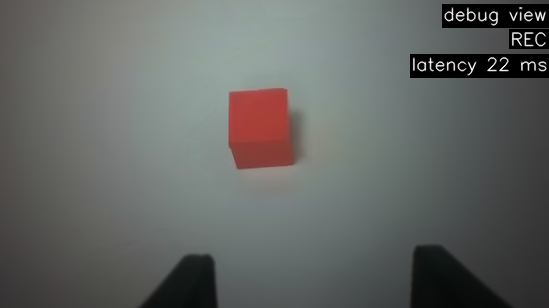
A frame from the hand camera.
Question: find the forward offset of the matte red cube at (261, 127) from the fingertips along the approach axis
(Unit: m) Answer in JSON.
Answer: {"value_m": 0.224}

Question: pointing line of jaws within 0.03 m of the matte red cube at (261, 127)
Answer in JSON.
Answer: {"value": false}

